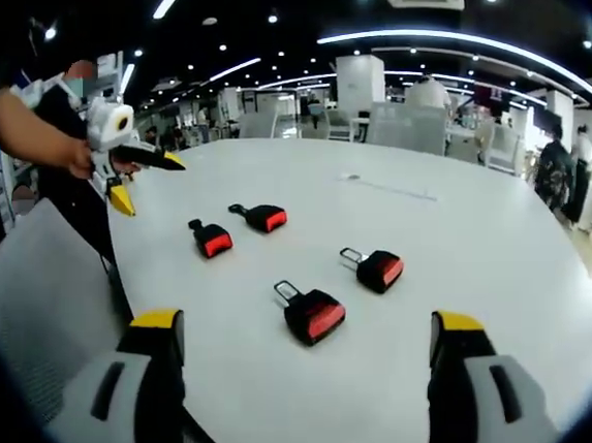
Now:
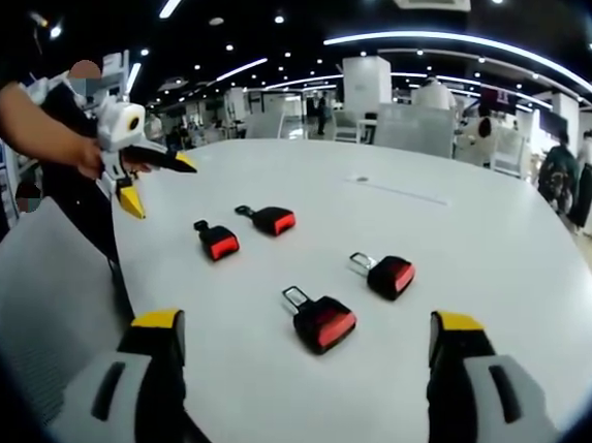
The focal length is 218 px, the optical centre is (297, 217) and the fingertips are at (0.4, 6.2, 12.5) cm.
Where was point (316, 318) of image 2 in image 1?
[306, 311]
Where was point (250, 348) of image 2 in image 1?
[243, 342]
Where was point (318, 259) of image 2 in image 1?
[309, 255]
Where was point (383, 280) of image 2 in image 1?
[372, 274]
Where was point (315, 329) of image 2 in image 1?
[305, 322]
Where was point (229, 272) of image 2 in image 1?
[223, 269]
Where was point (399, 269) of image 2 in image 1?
[387, 263]
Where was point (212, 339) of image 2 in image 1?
[207, 334]
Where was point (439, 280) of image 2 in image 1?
[429, 273]
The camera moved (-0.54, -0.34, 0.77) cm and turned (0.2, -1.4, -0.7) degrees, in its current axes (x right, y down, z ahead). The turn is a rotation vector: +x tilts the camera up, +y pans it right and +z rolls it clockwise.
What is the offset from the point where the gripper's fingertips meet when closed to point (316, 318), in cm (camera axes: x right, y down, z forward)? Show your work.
Match in image 1: (306, 311)
Lens distortion: small
Corrected for the turn = (306, 311) rotated by (-0.2, 1.4, 0.7) degrees = (310, 312)
Parallax in x = 310 − 316 = -6 px, too small to triangulate
Depth by eye ≈ 18.7 cm
Right of the camera ≈ 1.8 cm
Down from the camera ≈ 9.4 cm
From the fingertips = (right, down, depth) − fingertips = (1.8, 9.4, 18.7) − (0.4, 6.2, 12.5) = (1.4, 3.2, 6.2) cm
Would the fingertips close on that exact spot? no
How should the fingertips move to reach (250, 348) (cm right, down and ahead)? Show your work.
Match in image 1: (243, 342)
Lens distortion: too large to triangulate
Depth by eye ≈ 18.5 cm
Right of the camera ≈ -4.7 cm
Down from the camera ≈ 13.0 cm
From the fingertips = (right, down, depth) − fingertips = (-4.7, 13.0, 18.5) − (0.4, 6.2, 12.5) = (-5.1, 6.8, 6.0) cm
Would the fingertips close on that exact spot? no
